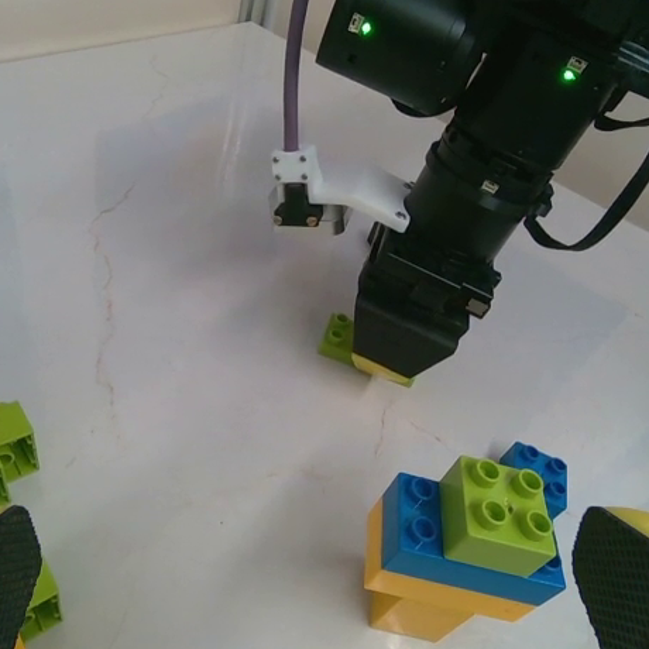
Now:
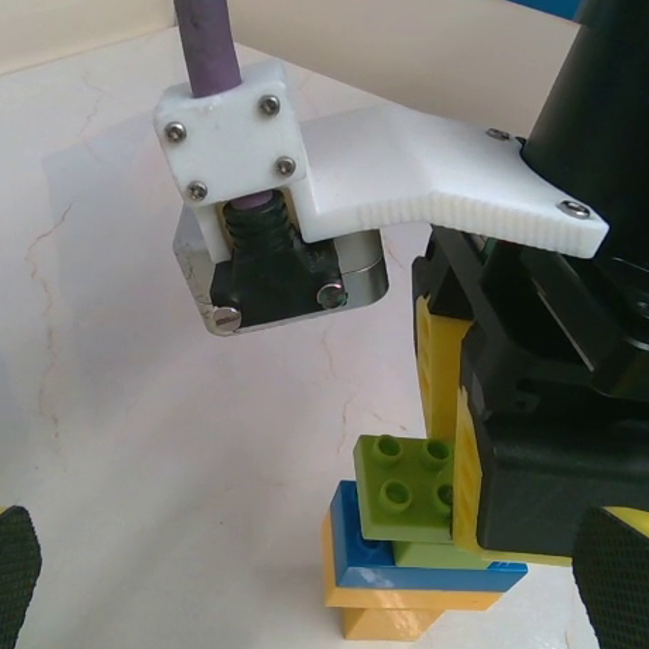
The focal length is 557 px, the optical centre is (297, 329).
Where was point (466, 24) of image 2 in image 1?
hidden
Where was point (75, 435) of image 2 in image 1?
[129, 405]
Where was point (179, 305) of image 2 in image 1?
[233, 294]
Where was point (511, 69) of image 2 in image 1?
hidden
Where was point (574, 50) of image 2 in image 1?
moved
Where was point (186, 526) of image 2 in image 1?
[230, 505]
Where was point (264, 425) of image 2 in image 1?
[307, 419]
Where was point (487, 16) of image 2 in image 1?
hidden
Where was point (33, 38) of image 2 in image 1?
[105, 17]
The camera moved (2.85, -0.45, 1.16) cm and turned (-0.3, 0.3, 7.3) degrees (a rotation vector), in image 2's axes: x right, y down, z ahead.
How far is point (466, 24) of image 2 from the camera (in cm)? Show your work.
Match in image 1: hidden, so can't triangulate
Estimated depth ≈ 61.8 cm
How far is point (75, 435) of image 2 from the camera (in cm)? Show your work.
Match in image 1: (129, 405)
Lens distortion: small
Corrected for the turn = (129, 405) rotated by (0.3, -0.3, -7.3) degrees = (137, 423)
Disparity in x = 137 − 75 = 62 px
Pixels from centre = 137 − 297 = -160 px
Depth = (focal length × move right − pixels from centre × move ahead) ÷ disparity = (557 × 2.85 − (-160) × 1.16) ÷ 62 = (1587.45 − (-185.6)) ÷ 62 = 1773.05 ÷ 62 = 28.6 cm
